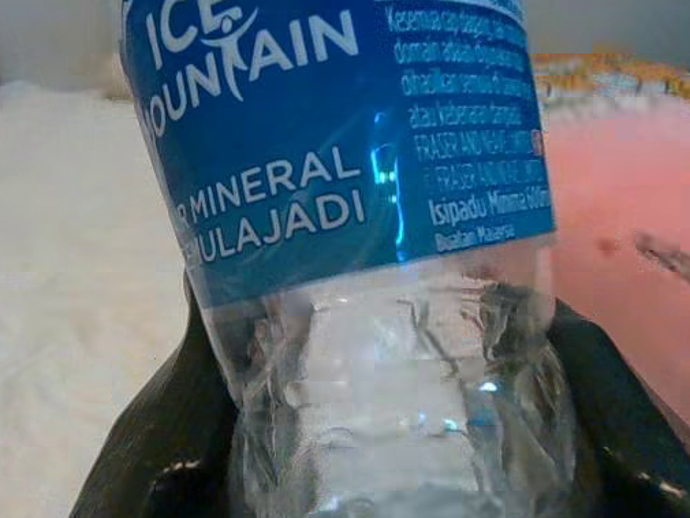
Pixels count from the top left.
ok so the point at x=243, y=397 and the point at x=19, y=114, which one is further away from the camera in this shot
Answer: The point at x=19, y=114.
Checking: how far is the point at x=377, y=4 from my camera right now? (Unit: millimetres)
Answer: 60 mm.
Need depth of the point at x=528, y=93 from the camera. (Unit: millimetres)
Answer: 71 mm.
